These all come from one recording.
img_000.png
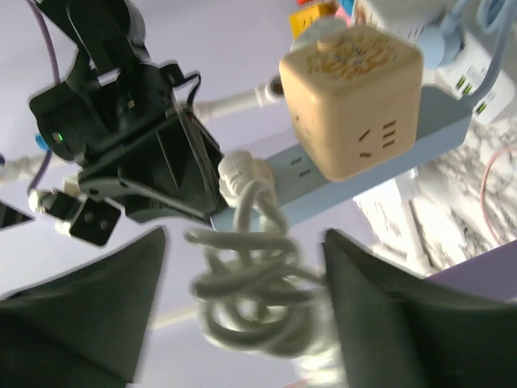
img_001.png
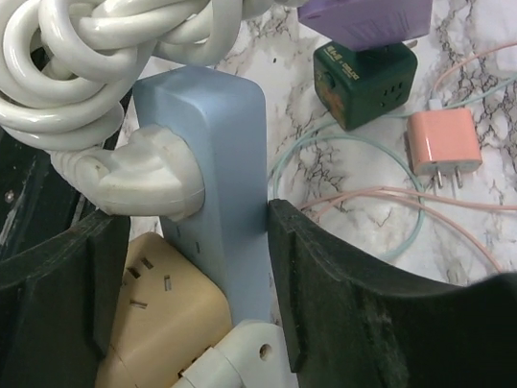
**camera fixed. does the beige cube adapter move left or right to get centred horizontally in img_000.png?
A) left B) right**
A

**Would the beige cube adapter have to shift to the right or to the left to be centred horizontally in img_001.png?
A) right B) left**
A

